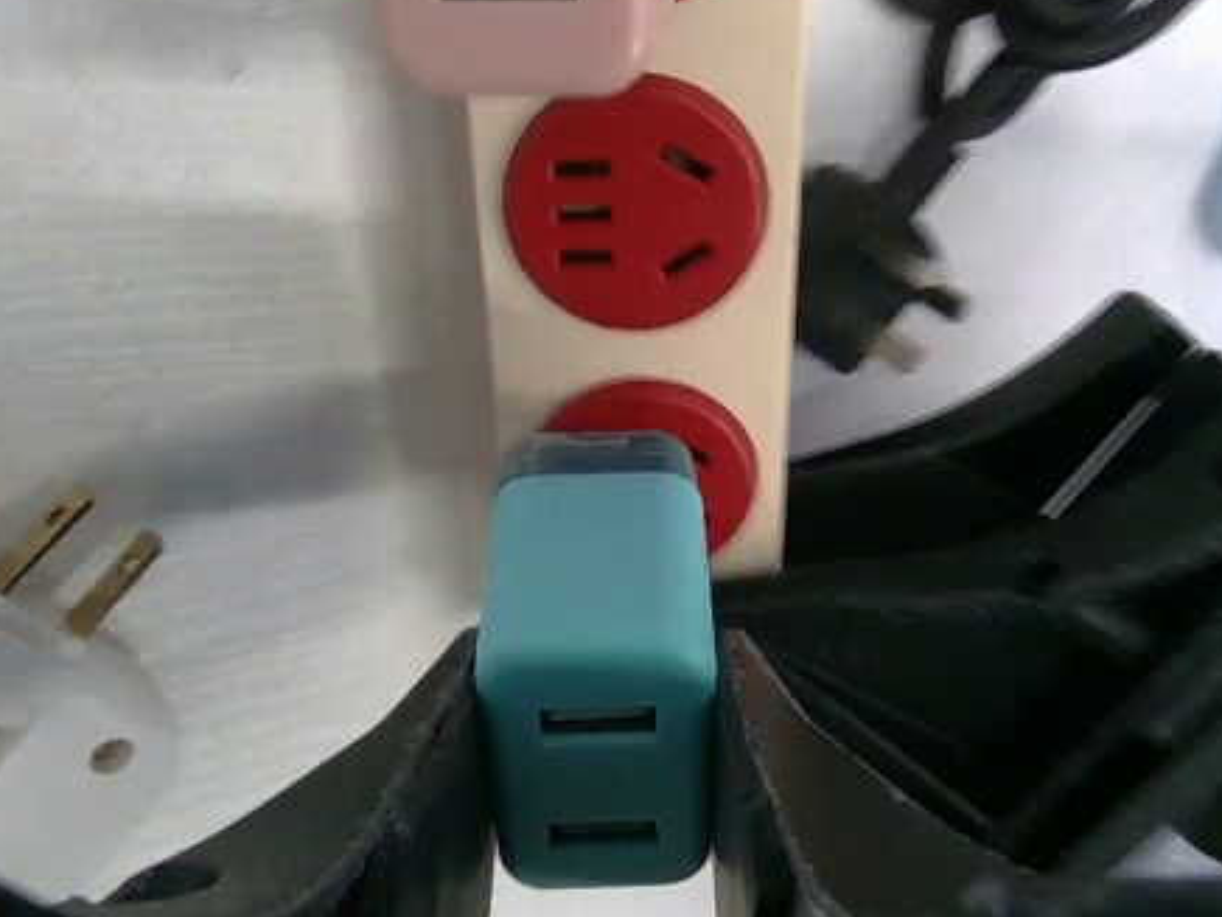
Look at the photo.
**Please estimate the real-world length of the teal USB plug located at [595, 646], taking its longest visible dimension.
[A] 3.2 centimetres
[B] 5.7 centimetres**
B

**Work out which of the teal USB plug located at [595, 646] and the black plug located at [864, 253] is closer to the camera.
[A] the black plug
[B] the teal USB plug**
B

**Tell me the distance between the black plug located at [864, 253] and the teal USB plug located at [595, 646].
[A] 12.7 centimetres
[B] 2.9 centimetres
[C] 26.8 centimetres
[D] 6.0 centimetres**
A

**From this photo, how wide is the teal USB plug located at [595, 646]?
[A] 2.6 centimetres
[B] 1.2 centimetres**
A

